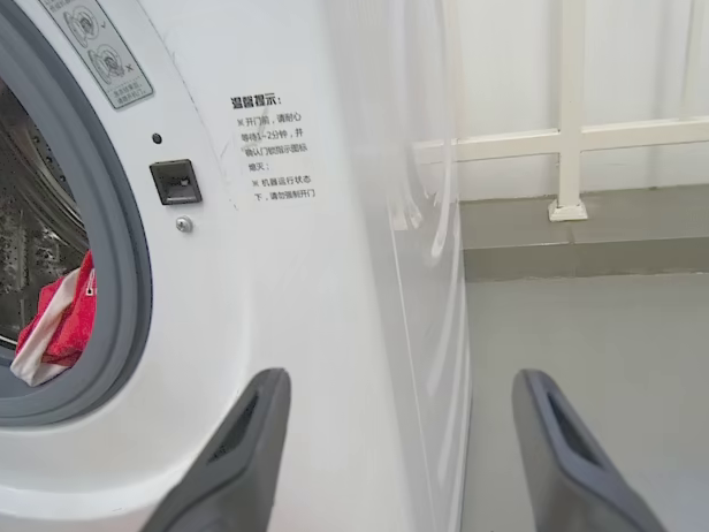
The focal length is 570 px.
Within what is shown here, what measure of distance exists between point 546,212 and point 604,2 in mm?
406

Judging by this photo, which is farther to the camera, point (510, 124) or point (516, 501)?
point (510, 124)

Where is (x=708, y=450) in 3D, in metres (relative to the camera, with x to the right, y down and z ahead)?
(0.440, 0.228, 0.651)

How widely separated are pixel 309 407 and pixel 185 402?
97mm

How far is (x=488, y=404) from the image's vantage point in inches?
31.65

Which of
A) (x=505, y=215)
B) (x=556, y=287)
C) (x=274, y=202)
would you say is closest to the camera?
(x=274, y=202)

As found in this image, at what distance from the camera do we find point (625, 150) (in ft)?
4.021

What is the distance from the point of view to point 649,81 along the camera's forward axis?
111.9cm

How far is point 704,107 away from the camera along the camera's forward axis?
110.8 centimetres

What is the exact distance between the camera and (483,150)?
1.208 meters

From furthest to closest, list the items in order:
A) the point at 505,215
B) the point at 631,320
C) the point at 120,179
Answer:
1. the point at 505,215
2. the point at 631,320
3. the point at 120,179

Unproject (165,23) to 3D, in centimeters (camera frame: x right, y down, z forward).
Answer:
(-7.7, -9.8, 24.7)

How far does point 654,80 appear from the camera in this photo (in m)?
1.117

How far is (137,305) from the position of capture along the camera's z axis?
1.118 ft

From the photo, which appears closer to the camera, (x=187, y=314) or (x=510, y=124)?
(x=187, y=314)

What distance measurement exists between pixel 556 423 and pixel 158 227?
10.64 inches

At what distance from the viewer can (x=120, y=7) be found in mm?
267

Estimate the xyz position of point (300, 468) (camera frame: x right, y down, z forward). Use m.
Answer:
(-0.035, 0.129, 0.350)

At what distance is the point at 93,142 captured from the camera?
0.982ft

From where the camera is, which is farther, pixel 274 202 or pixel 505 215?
pixel 505 215

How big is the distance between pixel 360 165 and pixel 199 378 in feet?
0.588

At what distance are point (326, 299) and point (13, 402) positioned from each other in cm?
28.0

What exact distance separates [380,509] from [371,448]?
0.055m
